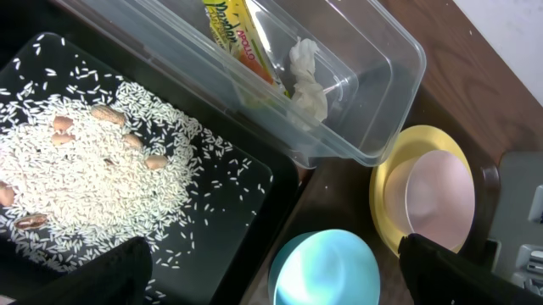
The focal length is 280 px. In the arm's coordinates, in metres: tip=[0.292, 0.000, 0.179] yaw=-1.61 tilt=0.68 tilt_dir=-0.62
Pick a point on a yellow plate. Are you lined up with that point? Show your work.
Yellow plate: at (422, 138)
Where the gripper would land, going straight down: (193, 204)
Offset right in the image ≈ 0.294 m
Offset up in the image ≈ 0.084 m
Image right, in the arm's axes = (cos(yaw), sin(yaw)) = (cos(-1.61), sin(-1.61)) = (-0.039, -0.999)
Image up, in the arm's axes = (-sin(yaw), cos(yaw)) = (0.999, -0.039)
Move = offset right × image right + offset up × image up = 0.294 × (-0.039, -0.999) + 0.084 × (0.999, -0.039) = (0.072, -0.297) m
Goal = tip + move = (0.292, 0.000) + (0.072, -0.297) = (0.364, -0.297) m
Length of the move = √(0.072² + (-0.297)²) = 0.306 m
Lined up (within 0.02 m)? 0.306 ≥ 0.02, so no
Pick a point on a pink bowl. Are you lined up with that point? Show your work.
Pink bowl: at (428, 186)
Where the gripper would land, going straight down: (193, 204)
Offset right in the image ≈ 0.280 m
Offset up in the image ≈ 0.019 m
Image right, in the arm's axes = (cos(yaw), sin(yaw)) = (cos(-1.61), sin(-1.61)) = (-0.039, -0.999)
Image up, in the arm's axes = (-sin(yaw), cos(yaw)) = (0.999, -0.039)
Move = offset right × image right + offset up × image up = 0.280 × (-0.039, -0.999) + 0.019 × (0.999, -0.039) = (0.008, -0.280) m
Goal = tip + move = (0.292, 0.000) + (0.008, -0.280) = (0.300, -0.280) m
Length of the move = √(0.008² + (-0.280)²) = 0.280 m
Lined up (within 0.02 m)? 0.280 ≥ 0.02, so no
